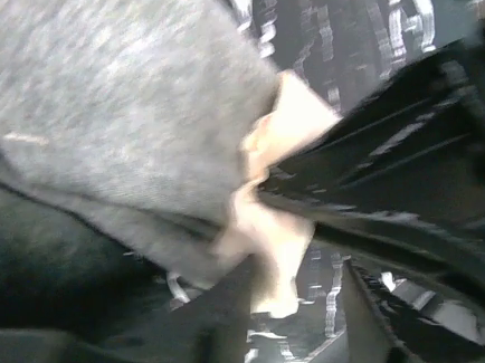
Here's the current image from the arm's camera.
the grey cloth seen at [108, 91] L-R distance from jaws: 0.053 m to the left
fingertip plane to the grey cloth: 0.021 m
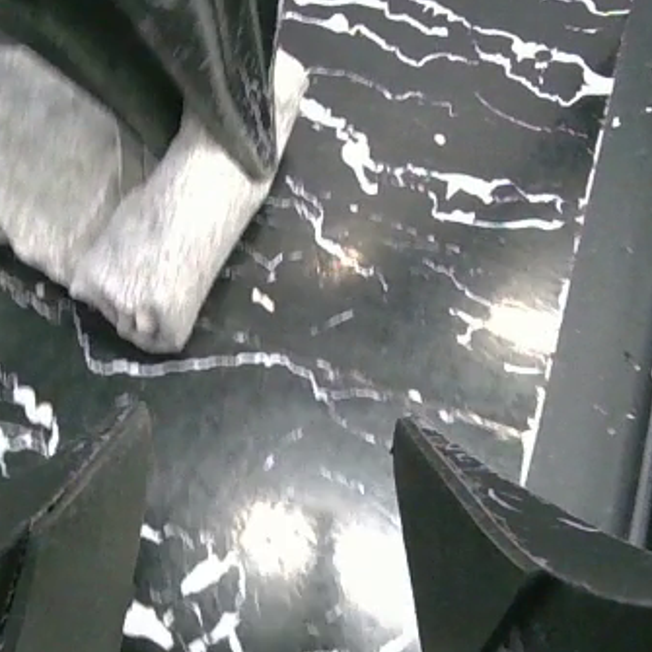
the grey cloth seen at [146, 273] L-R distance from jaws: 0.033 m to the left
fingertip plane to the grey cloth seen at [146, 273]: 0.057 m
